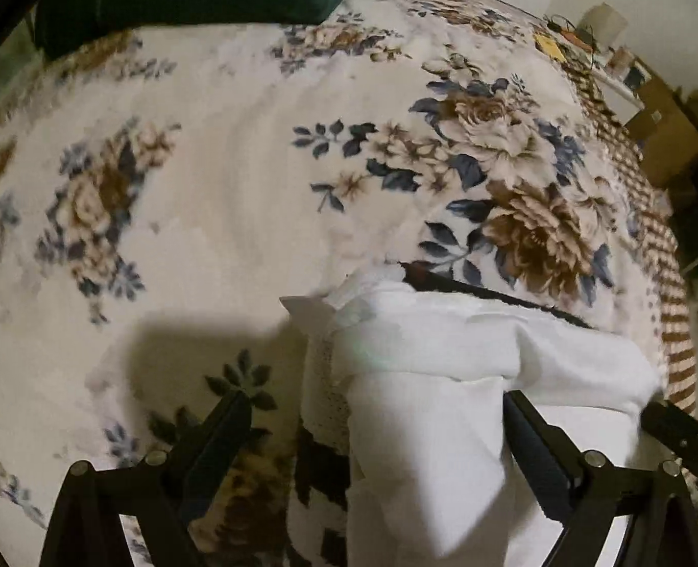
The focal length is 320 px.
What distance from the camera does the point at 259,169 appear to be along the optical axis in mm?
233

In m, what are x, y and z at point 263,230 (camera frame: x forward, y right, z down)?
(0.220, -0.062, -0.038)

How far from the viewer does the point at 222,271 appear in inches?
8.17

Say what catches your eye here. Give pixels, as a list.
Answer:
- floral blanket (206, 200)
- small white garment (435, 405)

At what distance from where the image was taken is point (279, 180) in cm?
23.2

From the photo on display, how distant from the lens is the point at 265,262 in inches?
8.36

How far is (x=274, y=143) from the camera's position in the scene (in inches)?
9.49

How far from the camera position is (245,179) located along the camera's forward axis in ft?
0.754

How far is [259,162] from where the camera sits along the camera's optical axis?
235 millimetres

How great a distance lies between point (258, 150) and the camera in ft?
0.783
